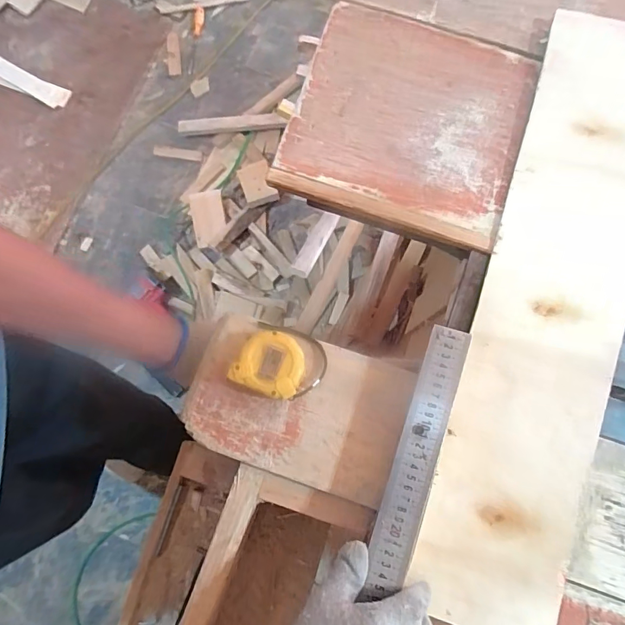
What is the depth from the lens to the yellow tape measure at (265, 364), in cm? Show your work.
Edge pixels: (227, 369), (305, 369)
Physical size parallel to the image plane ≈ 8.0 cm
Size in pixels = 305 - 227 = 78 px
Focal length ≈ 430 px
Depth = focal length × physical size / size in pixels = 430 × 8.0 / 78 = 44.1 cm
